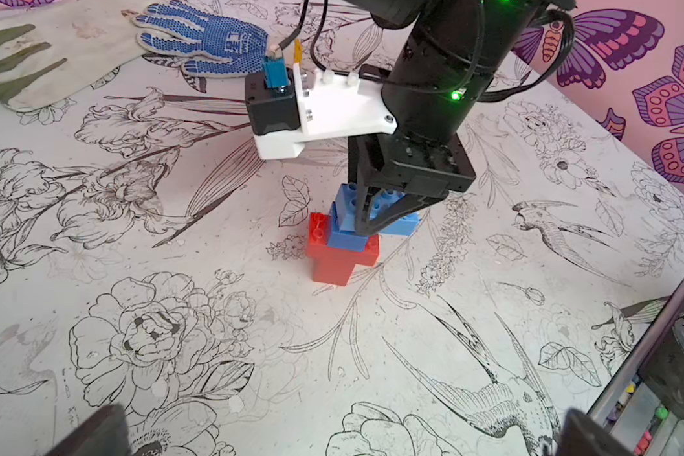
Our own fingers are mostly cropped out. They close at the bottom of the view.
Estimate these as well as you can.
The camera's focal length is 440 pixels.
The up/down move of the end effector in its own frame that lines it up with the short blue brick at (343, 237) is 111mm down.
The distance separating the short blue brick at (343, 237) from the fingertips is 266mm.
